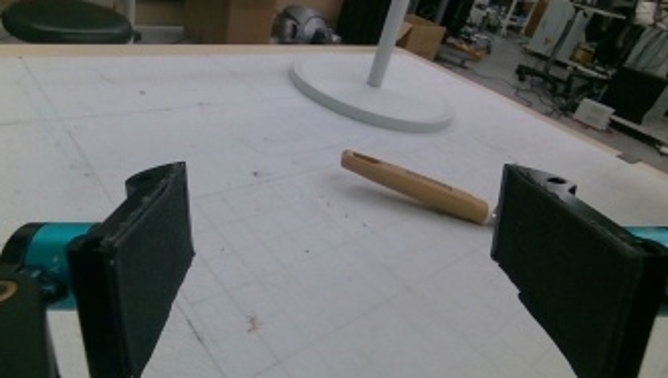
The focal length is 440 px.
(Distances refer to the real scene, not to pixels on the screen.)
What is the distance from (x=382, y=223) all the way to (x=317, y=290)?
8.8cm

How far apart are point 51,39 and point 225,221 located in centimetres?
103.4

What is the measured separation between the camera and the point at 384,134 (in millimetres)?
449

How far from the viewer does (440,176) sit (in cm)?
40.0

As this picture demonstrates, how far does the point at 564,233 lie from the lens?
83 millimetres

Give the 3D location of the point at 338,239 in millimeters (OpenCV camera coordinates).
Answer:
(2, 32, 285)

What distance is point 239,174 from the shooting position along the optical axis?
316 millimetres

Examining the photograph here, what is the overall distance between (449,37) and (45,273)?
3864 mm

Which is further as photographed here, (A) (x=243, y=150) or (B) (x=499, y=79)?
(B) (x=499, y=79)

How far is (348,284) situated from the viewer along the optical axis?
0.830 ft

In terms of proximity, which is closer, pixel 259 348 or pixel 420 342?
pixel 259 348

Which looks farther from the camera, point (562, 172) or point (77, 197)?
point (562, 172)

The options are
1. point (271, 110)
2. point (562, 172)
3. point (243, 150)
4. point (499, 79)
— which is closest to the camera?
point (243, 150)

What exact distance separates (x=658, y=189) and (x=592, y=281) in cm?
56.5

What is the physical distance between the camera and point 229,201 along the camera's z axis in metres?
0.29

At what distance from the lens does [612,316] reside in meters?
0.07

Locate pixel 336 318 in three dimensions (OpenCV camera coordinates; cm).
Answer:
(0.0, 6.6, 23.0)

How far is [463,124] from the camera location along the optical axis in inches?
21.17

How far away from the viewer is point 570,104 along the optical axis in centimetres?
318.7

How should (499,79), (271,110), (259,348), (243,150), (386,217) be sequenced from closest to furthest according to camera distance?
(259,348) < (386,217) < (243,150) < (271,110) < (499,79)

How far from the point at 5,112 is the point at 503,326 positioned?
0.36 m

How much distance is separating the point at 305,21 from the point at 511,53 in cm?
255.5

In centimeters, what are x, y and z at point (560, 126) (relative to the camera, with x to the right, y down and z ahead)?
(32.3, -9.1, 64.9)
